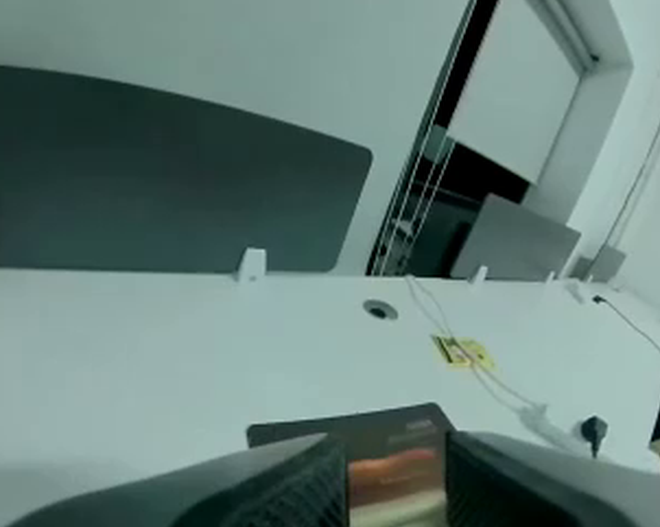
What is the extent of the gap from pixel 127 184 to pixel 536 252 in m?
1.101

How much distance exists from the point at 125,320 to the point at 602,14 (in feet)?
4.902

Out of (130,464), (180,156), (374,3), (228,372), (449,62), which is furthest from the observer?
(449,62)

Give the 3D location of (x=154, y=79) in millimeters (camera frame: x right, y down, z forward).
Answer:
(-291, -290, 473)

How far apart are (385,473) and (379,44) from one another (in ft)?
2.429

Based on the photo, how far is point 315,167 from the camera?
0.486 m

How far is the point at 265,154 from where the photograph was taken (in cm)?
44.2

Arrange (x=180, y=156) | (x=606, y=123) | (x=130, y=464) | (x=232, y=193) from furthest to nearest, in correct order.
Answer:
1. (x=606, y=123)
2. (x=232, y=193)
3. (x=180, y=156)
4. (x=130, y=464)

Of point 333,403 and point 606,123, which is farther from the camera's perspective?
point 606,123

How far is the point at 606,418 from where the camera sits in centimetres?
41.6

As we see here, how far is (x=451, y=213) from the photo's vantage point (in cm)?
104.7

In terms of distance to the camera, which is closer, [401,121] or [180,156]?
[180,156]

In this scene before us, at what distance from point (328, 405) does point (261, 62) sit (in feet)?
1.832

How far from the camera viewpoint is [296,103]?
0.603 meters

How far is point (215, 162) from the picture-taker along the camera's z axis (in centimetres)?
41.9

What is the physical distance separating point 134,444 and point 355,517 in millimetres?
195

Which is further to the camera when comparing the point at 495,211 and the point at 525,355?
the point at 495,211

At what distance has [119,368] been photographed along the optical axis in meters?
0.309

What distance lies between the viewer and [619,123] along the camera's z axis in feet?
3.260

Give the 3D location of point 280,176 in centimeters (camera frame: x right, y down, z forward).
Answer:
(-7.2, -12.5, 46.9)

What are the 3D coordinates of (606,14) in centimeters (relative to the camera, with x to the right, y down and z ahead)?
(88.1, -86.0, 69.6)

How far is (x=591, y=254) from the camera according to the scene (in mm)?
1569

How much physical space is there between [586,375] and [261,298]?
2.195 feet
